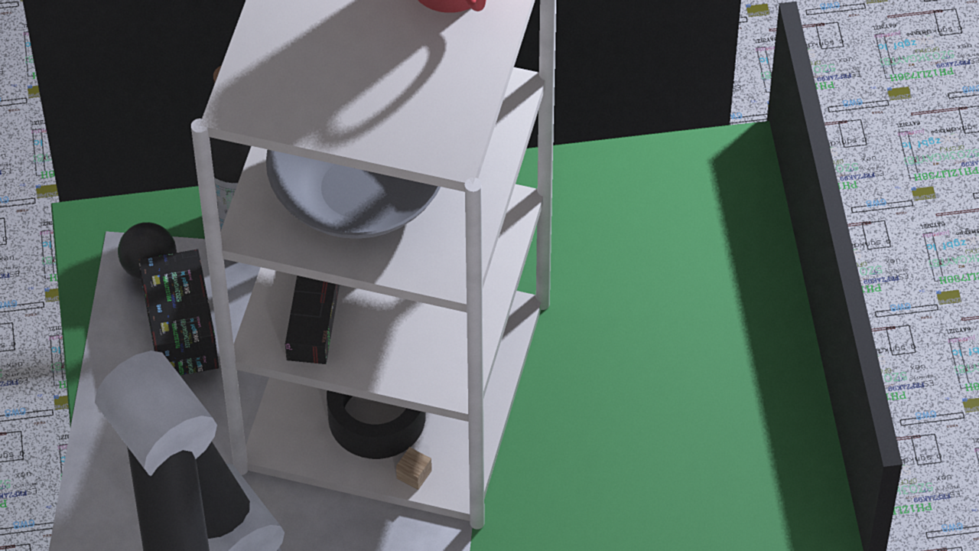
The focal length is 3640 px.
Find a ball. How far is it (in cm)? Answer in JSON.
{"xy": [144, 246], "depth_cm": 410.8}
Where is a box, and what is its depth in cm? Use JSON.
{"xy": [180, 311], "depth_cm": 405.2}
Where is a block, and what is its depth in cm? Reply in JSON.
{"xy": [414, 468], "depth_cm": 397.4}
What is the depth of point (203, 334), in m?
4.035
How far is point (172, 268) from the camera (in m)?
4.082
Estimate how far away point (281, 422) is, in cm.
403.9
